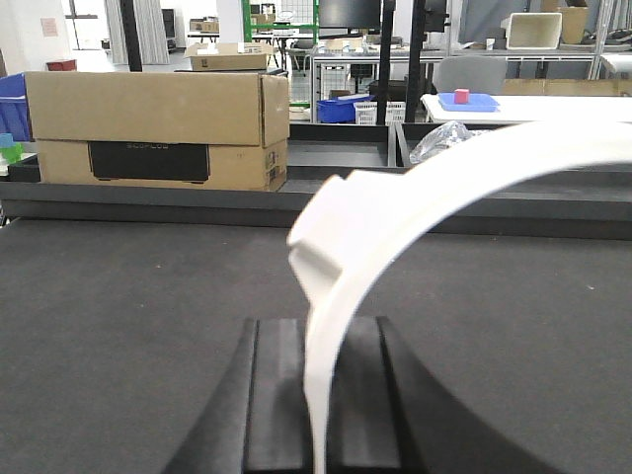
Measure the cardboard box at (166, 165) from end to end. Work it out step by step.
Physical span ≈ 49.5 cm
Edge pixels: (39, 165), (285, 165)
Span in pixels = 285 - 39 = 246 px
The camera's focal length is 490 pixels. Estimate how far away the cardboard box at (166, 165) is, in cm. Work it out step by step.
Distance = focal length * physical span / span in pixels = 490 * 49.5 / 246 = 98.6 cm
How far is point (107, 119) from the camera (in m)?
0.935
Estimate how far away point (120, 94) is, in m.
0.915
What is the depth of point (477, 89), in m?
2.727
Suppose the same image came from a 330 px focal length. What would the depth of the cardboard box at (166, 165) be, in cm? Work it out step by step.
Distance = focal length * physical span / span in pixels = 330 * 49.5 / 246 = 66.4 cm
